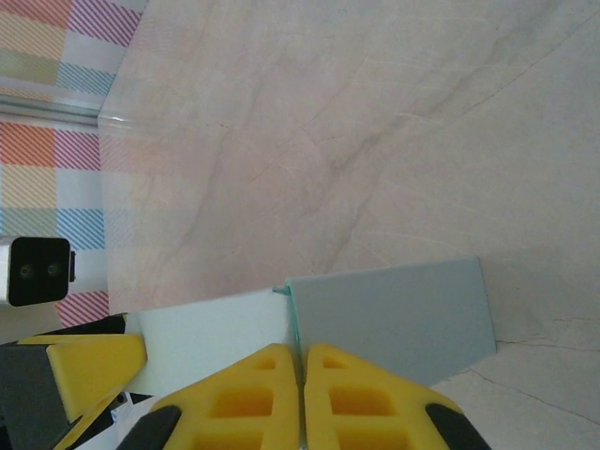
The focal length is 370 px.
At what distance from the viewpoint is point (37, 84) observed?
0.683m

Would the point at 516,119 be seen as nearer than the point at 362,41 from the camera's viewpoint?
Yes

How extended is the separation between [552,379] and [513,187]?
73mm

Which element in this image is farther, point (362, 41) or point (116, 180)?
point (116, 180)

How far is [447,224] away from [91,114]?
0.841m

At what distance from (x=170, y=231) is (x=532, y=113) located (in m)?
0.389

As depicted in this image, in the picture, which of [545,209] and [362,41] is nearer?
[545,209]

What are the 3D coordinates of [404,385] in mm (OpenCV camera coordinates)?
(21, 30, 69)

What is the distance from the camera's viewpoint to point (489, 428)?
0.152 meters

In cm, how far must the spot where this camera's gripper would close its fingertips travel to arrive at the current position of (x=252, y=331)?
2.0

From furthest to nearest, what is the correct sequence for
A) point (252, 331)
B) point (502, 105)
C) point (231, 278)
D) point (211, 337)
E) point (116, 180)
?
point (116, 180) → point (231, 278) → point (502, 105) → point (211, 337) → point (252, 331)

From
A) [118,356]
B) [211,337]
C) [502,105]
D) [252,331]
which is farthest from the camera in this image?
[118,356]

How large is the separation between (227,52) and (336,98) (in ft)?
0.508

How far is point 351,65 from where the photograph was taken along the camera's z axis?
0.690 ft

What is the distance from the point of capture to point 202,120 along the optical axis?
1.197 feet

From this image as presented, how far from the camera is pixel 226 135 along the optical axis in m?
0.328

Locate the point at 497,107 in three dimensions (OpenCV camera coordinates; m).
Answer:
(0.082, -0.048, 0.148)

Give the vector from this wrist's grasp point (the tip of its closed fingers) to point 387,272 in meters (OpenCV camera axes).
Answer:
(0.027, -0.021, 0.023)

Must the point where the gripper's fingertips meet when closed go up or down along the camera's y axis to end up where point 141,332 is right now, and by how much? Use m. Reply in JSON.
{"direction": "down", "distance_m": 0.019}

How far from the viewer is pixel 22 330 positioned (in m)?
0.221

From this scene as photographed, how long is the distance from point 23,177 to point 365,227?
0.772 m

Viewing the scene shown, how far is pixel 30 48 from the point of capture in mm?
593

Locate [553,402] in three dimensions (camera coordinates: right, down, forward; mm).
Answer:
(95, 65, 134)

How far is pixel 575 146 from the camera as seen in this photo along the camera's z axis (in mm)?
128

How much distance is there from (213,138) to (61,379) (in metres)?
0.243

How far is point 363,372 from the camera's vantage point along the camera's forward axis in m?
0.075

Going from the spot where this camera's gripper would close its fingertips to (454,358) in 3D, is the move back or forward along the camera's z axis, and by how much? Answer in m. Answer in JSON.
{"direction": "forward", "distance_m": 0.036}
